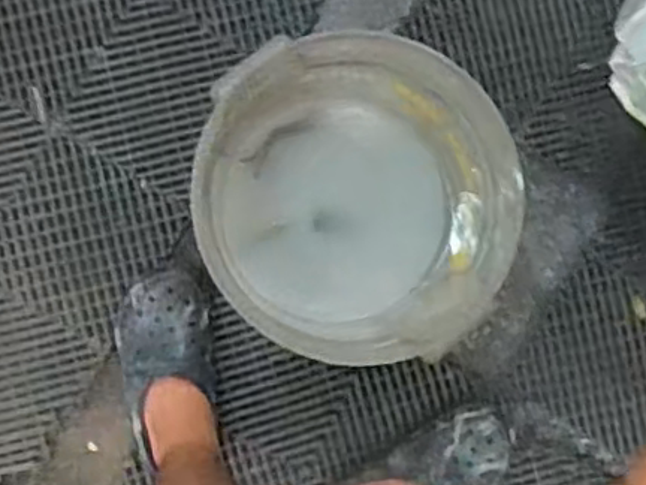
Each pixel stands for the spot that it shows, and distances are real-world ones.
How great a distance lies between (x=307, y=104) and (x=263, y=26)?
5.50 inches

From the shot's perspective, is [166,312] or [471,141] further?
[166,312]

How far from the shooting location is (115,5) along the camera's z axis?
106.7cm

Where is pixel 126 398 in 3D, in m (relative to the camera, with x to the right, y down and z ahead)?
(-0.233, 0.185, 1.090)

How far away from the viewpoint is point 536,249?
3.742 feet

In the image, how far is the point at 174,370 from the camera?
104.5cm

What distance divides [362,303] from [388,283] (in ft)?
0.128

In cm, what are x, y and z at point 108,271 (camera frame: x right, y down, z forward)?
(-25.9, 3.5, 110.5)

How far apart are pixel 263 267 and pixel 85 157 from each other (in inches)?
10.03

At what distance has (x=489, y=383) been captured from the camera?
1.146m

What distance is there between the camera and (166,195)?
1095mm

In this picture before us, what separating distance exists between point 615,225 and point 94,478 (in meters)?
0.717

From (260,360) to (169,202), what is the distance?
0.220 meters

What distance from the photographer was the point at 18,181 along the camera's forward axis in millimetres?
1083

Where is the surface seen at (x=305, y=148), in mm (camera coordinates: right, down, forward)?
(-20, -109, 1043)

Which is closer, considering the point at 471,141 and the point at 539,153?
the point at 471,141

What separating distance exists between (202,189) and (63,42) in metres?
0.347

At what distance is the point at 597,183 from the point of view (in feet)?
3.691

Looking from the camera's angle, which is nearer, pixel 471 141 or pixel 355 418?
pixel 471 141

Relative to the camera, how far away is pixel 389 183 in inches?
42.50

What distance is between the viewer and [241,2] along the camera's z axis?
1.090m
